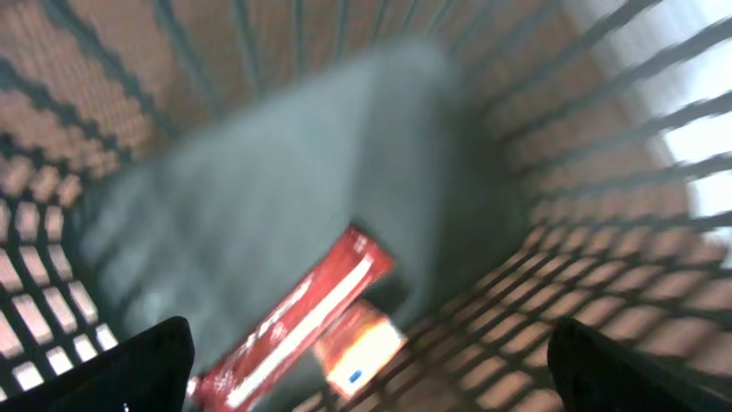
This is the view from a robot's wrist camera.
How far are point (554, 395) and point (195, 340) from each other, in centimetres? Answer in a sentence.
The direct distance between point (554, 395) and point (195, 340) works out to 25.7 centimetres.

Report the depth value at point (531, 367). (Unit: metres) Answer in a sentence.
Relative to the camera, point (531, 367) sits at a depth of 0.205 metres.

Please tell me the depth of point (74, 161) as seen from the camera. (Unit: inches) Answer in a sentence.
From where the picture was taken, point (74, 161) is about 9.8 inches away.

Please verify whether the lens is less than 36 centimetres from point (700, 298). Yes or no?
Yes

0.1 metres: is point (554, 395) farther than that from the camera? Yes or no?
Yes

